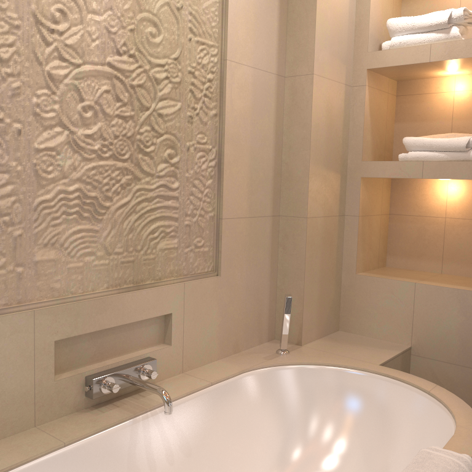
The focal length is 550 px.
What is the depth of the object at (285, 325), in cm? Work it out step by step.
Edge pixels: (286, 296), (282, 354)
Physical span ≈ 25.5 cm
Span in the image = √((286 − 282)² + (354 − 296)²) = 58 px
Depth = focal length × physical span / span in the image = 550 × 25.5 / 58 = 241.8 cm
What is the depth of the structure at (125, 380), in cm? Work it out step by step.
Edge pixels: (85, 382), (171, 400)
Physical span ≈ 29.2 cm
Span in the image = √((171 − 85)² + (400 − 382)²) = 88 px
Depth = focal length × physical span / span in the image = 550 × 29.2 / 88 = 182.5 cm
